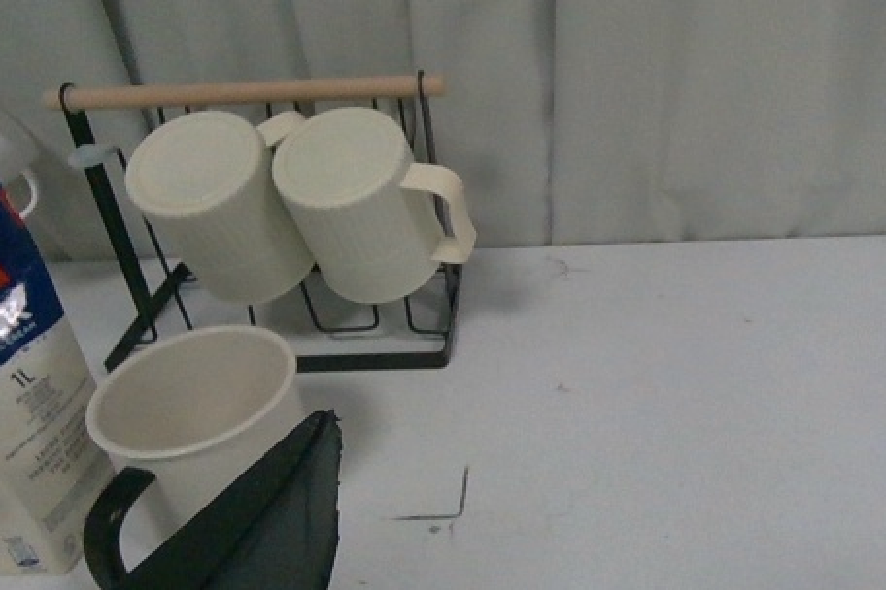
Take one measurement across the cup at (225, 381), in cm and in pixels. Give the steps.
Actual span ≈ 9.3 cm
Endpoints: (126, 466), (280, 336)
Apparent span = √((280 − 126)² + (466 − 336)²) = 202 px
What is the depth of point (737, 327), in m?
0.547
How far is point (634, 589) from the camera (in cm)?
37.0
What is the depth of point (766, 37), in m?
0.527
